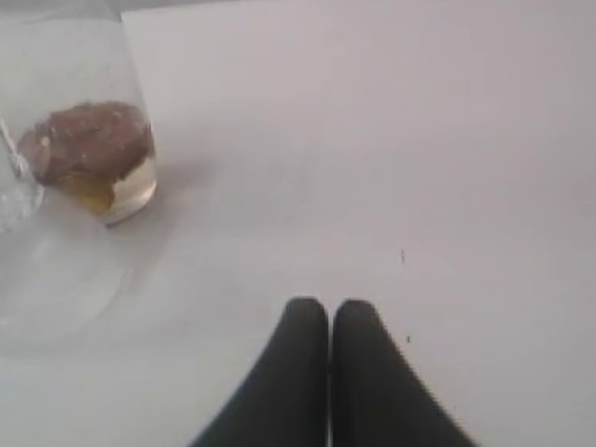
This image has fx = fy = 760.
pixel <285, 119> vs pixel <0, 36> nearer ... Pixel <0, 36>
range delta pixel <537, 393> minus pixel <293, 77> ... -291mm
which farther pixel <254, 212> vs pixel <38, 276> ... Pixel <254, 212>
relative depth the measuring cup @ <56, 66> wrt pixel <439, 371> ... 64mm
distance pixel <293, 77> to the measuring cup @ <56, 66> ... 245mm
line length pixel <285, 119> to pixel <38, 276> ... 230mm
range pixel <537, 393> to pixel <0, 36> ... 308mm
